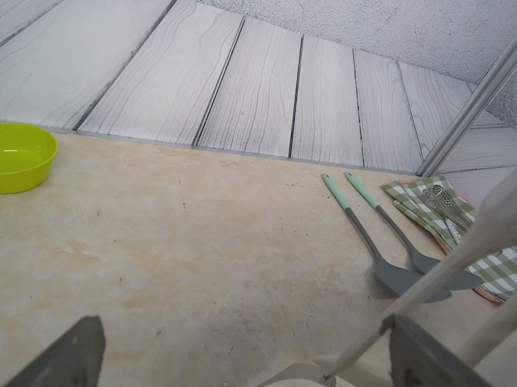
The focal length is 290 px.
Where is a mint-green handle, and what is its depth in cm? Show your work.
Pixel: (349, 176)
Edges: (345, 173), (377, 206)
Apparent size = sqrt((377 - 345)**2 + (206 - 173)**2) = 46 px
Real size ~ 9.7 cm
Distance = focal length * real size / apparent size = 290 * 9.7 / 46 = 61.2 cm
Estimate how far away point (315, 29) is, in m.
0.57
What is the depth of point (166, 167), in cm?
51.9
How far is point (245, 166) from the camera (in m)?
0.60
